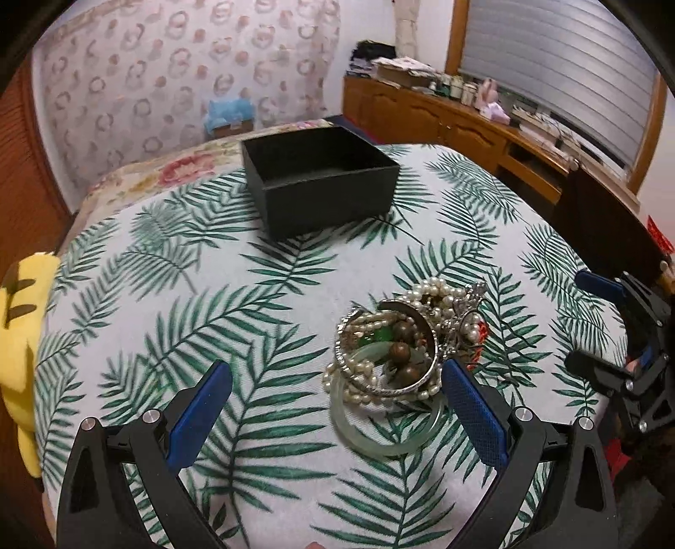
From the camera's viewpoint, the farther of the point at (181, 325) and the point at (398, 468) is the point at (181, 325).
The point at (444, 204) has a depth from the camera of 29 centimeters.
From the viewpoint of this photo, the point at (442, 338) is 15 centimeters away.
Of the point at (349, 463) and the point at (367, 120), nearest the camera position is the point at (349, 463).
The estimated depth of the point at (406, 217) from the camera is 26 centimeters.
Between the point at (406, 217) and the point at (442, 338), the distance is 15 centimeters.
The real-world distance between the point at (349, 463) and the point at (444, 204) is approximately 29 centimeters.
